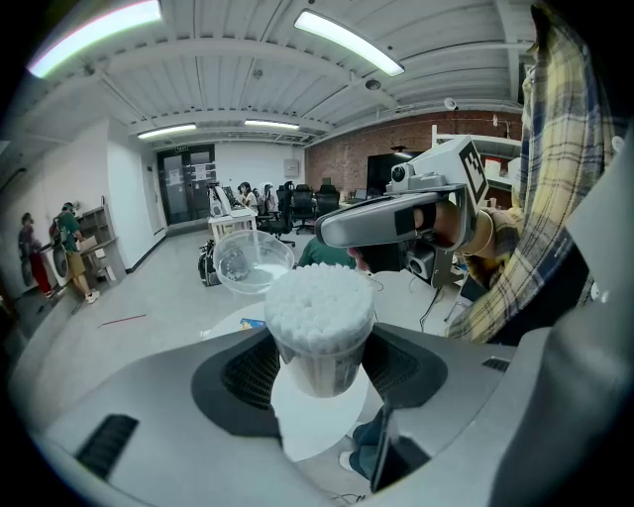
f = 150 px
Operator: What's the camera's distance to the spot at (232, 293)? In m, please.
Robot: 1.555
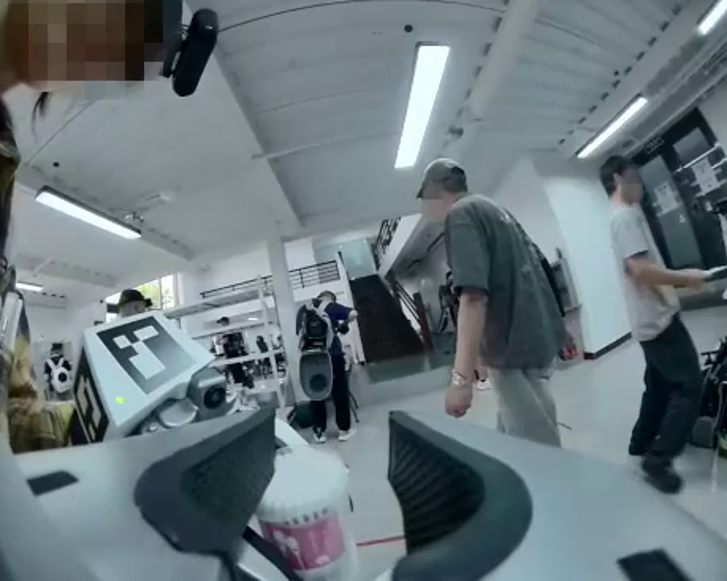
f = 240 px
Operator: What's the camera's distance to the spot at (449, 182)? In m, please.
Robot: 0.933
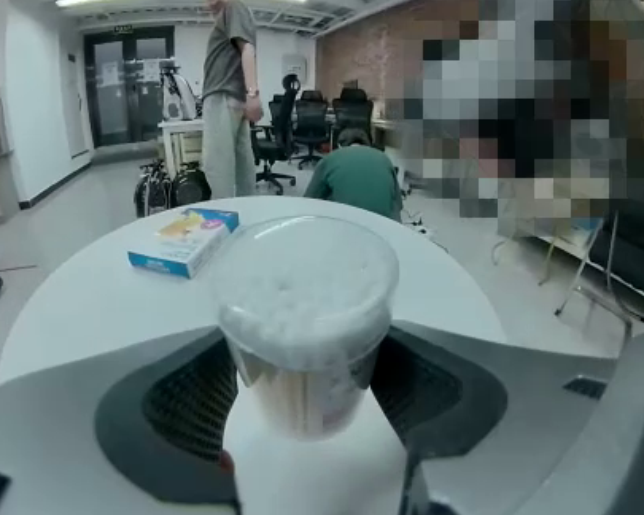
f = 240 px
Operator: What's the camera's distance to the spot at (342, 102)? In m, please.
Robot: 2.603
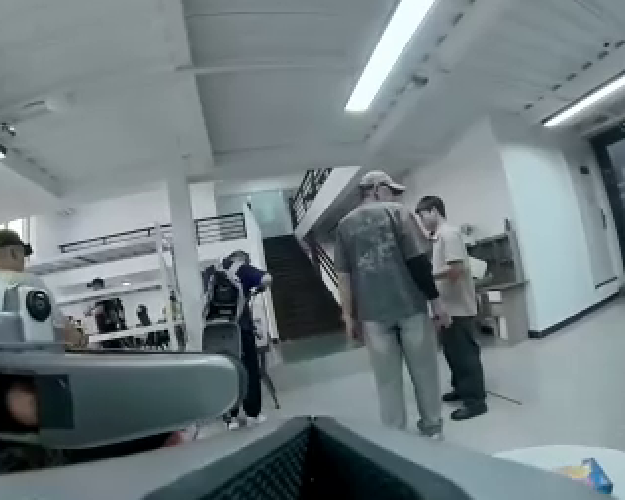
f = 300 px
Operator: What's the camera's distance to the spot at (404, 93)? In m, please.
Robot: 2.785
